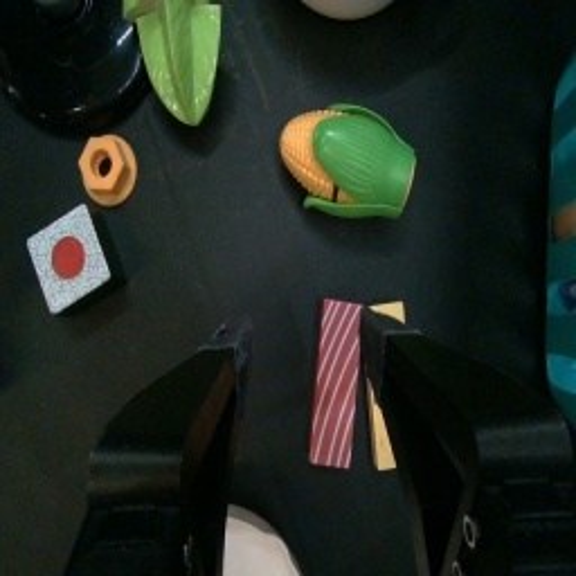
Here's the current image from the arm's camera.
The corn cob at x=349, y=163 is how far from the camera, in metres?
0.193 metres
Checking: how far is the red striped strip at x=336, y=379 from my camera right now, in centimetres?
21.3 centimetres
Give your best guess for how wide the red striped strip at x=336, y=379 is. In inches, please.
1.0 inches
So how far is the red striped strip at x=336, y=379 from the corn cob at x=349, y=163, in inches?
3.7 inches
